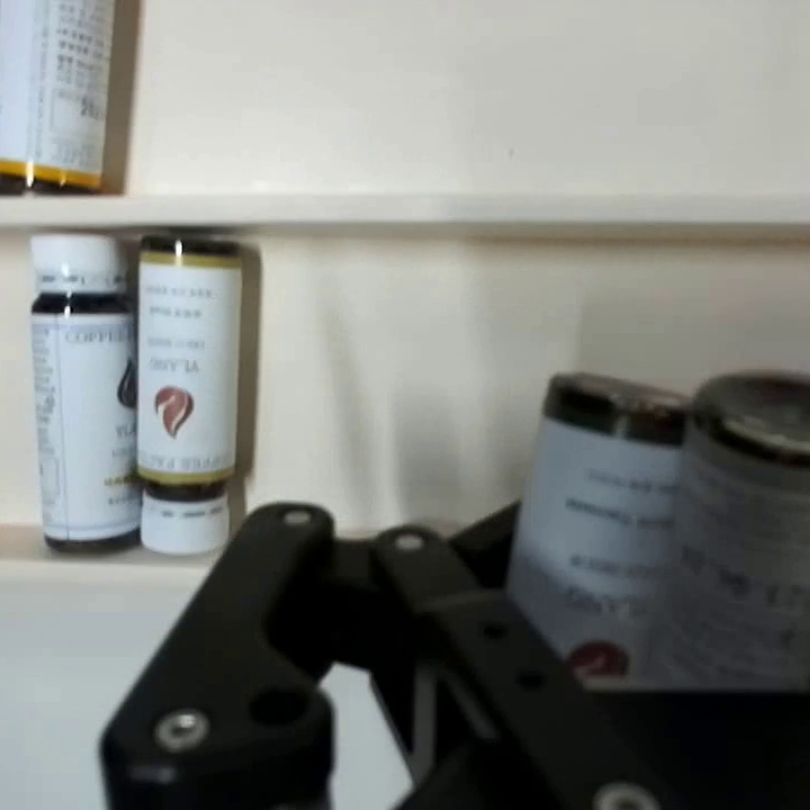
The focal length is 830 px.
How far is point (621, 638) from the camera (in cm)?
11.8
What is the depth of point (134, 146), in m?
0.208
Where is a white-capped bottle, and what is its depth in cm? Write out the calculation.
Position in the image: (83, 322)
Opposite edges: (79, 235), (91, 550)
Size in the image = √((91 - 79)² + (550 - 235)²) = 315 px
Physical size ≈ 7.8 cm
Depth = focal length × physical size / size in the image = 830 × 7.8 / 315 = 20.6 cm
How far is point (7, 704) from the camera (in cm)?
24.0
